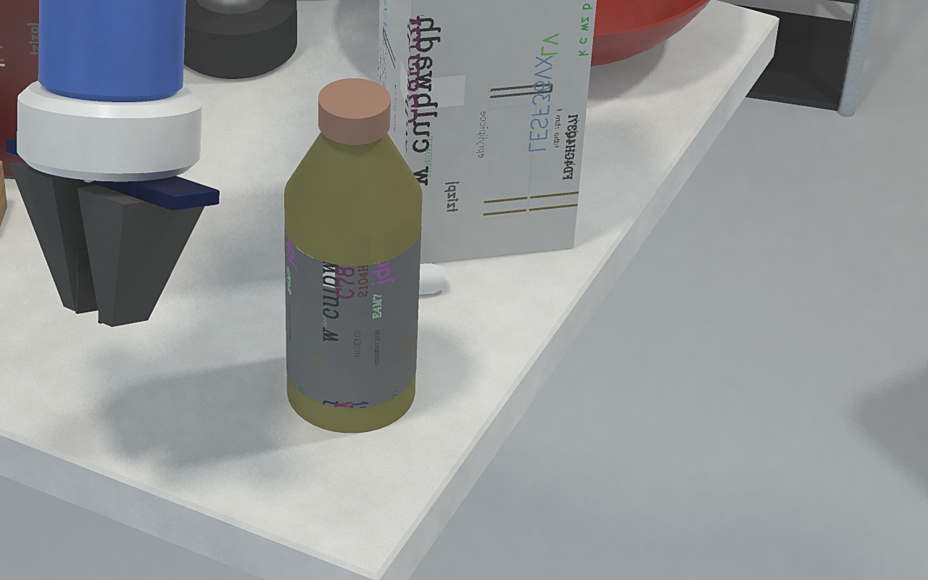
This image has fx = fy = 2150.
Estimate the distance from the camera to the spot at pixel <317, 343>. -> Approximately 93.6 centimeters
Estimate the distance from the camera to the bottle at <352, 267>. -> Approximately 90.5 centimeters
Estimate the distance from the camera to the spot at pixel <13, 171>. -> Approximately 87.4 centimeters
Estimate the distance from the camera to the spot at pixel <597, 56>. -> Approximately 116.1 centimeters
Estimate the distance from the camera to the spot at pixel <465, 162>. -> Approximately 102.8 centimeters
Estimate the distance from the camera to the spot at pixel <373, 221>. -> Approximately 89.5 centimeters
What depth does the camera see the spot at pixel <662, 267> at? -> Approximately 246.1 centimeters
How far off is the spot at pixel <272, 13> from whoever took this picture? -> Approximately 117.2 centimeters
